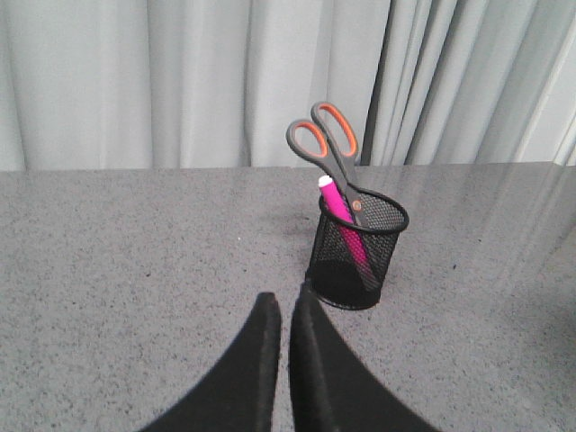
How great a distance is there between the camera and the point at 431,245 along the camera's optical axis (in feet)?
1.929

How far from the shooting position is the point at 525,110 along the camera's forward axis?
3.039 ft

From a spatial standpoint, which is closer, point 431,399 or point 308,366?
point 308,366

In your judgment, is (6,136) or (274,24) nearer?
(6,136)

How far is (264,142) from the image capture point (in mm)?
703

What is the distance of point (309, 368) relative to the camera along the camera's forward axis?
7.9 cm

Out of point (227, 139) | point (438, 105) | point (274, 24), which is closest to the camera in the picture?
point (274, 24)

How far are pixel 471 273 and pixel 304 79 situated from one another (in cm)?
35.3

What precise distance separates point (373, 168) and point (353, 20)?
252mm

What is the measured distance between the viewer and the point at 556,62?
0.890 meters

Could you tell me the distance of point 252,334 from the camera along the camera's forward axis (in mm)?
89

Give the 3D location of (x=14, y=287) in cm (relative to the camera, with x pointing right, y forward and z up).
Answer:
(-23.8, 38.9, -7.8)

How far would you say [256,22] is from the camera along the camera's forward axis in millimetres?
625

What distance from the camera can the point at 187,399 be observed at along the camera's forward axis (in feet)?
0.223

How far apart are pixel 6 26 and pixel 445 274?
0.579 m

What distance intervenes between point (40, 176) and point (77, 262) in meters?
0.187

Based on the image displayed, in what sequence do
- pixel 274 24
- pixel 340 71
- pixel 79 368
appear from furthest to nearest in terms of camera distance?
pixel 340 71, pixel 274 24, pixel 79 368

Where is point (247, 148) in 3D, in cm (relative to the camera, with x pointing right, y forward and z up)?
(-6.5, 71.2, 8.1)

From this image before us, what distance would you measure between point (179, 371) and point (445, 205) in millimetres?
512

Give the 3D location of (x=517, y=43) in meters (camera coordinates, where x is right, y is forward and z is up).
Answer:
(0.418, 0.821, 0.283)

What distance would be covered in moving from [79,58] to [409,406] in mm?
513

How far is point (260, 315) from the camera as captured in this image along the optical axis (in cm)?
9.7

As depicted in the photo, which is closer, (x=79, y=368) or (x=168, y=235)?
(x=79, y=368)
